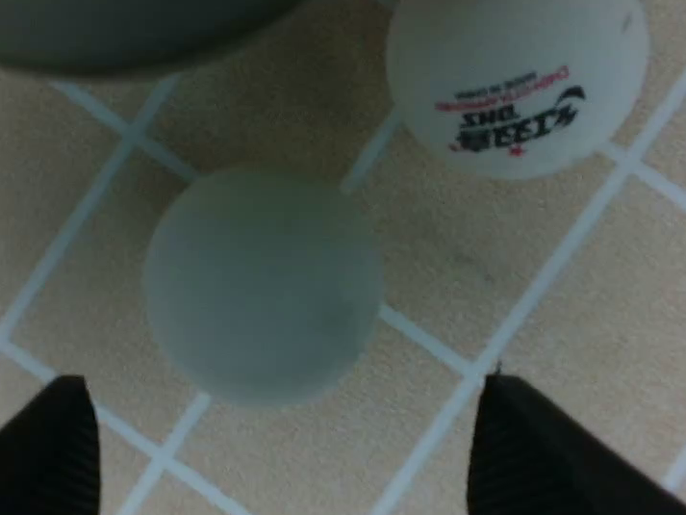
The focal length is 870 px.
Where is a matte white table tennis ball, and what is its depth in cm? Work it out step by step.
Pixel: (519, 35)
Opposite edges: (393, 19), (641, 88)
Size in pixels = √((641 - 393)² + (88 - 19)²) = 257 px
Real size ≈ 3.8 cm
Distance = focal length · real size / size in pixels = 870 · 3.8 / 257 = 12.9 cm
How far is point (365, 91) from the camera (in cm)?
16.4
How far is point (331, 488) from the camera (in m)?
0.165
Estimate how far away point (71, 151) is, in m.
0.168
